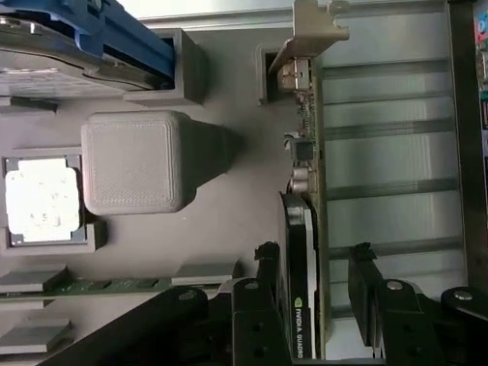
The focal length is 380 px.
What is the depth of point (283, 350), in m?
0.076
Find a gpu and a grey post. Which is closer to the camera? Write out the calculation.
Gpu: pixel (308, 146), depth ≈ 16.9 cm
Grey post: pixel (140, 160), depth ≈ 10.1 cm
Compare the depths: 10.1 < 16.9
Answer: grey post
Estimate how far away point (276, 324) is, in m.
0.084
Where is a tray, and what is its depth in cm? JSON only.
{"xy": [227, 223], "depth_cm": 24.5}
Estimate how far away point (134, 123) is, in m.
0.102
